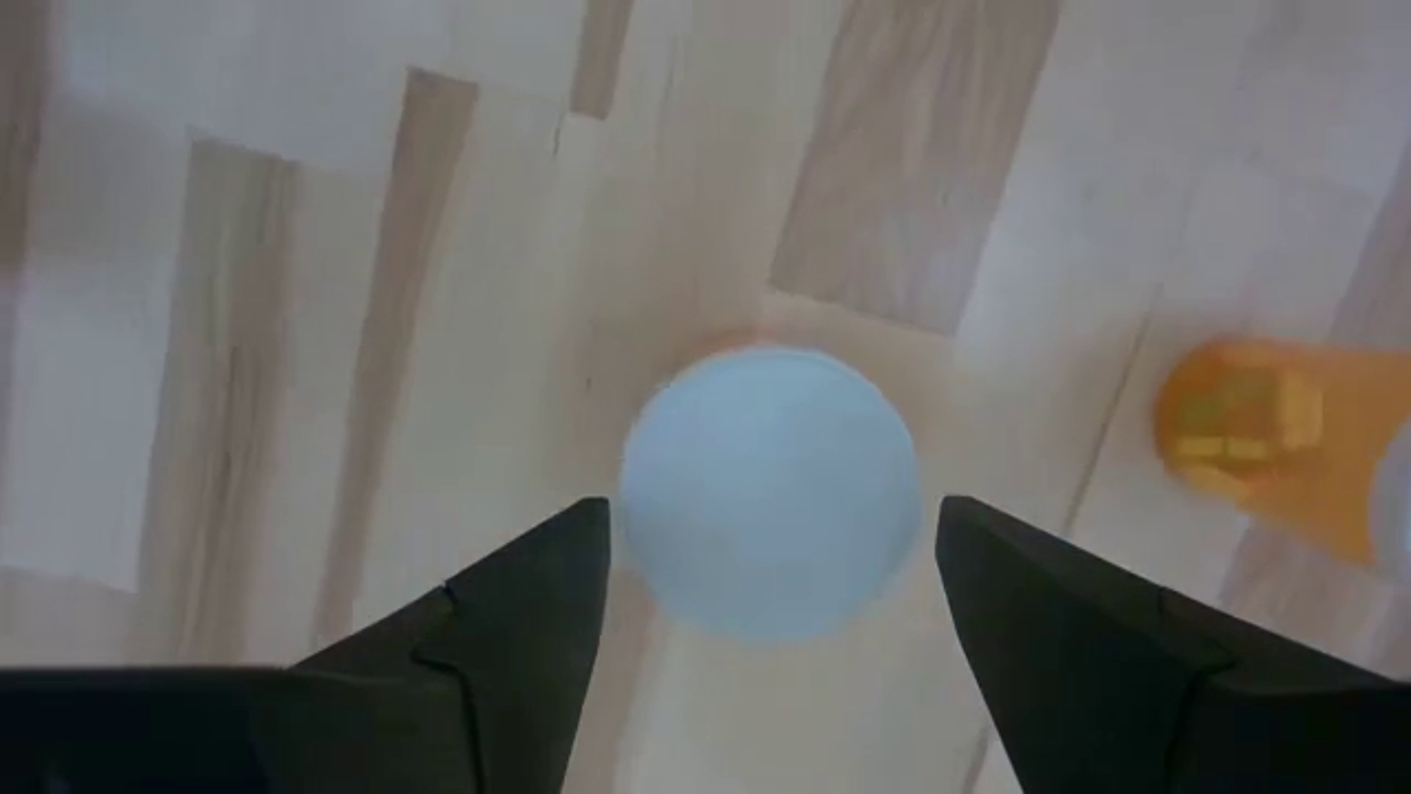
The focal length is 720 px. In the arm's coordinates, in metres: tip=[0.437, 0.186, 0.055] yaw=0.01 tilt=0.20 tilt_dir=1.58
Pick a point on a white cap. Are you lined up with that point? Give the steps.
White cap: pixel (768, 490)
Going straight down, the gripper lands at: (778, 522)
Error right in the picture ≈ -0.002 m
Error up in the picture ≈ 0.006 m
Picture right, in the arm's axes = (cos(yaw), sin(yaw)) = (cos(0.01), sin(0.01)) = (1.000, 0.010)
Picture up, in the arm's axes = (-sin(yaw), cos(yaw)) = (-0.010, 1.000)
Move = error right · picture right + error up · picture up = -0.002 · (1.000, 0.010) + 0.006 · (-0.010, 1.000) = (-0.002, 0.006) m
Target = tip + move = (0.437, 0.186) + (-0.002, 0.006) = (0.435, 0.192) m
Distance to move = √((-0.002)² + 0.006²) = 0.006 m
Lined up (within 0.02 m)? 0.006 < 0.02, so yes
